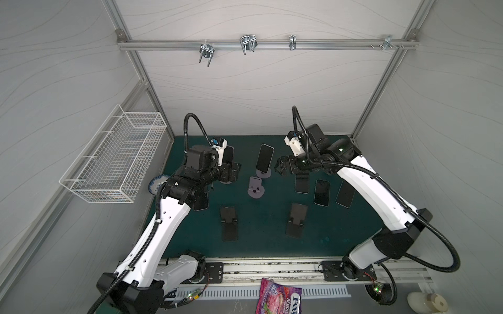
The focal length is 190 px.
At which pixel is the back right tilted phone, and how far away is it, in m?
(321, 196), 0.956 m
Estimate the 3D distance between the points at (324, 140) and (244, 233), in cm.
55.7
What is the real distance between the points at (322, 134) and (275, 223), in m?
0.527
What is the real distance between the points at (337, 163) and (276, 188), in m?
0.556
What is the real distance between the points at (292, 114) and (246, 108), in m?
0.572
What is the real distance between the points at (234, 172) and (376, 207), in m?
0.410
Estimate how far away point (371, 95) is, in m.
1.056
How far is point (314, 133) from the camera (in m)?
0.535
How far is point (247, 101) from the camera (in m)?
1.117
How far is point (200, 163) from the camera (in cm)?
51.8
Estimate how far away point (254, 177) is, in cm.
91.3
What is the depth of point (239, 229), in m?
0.864
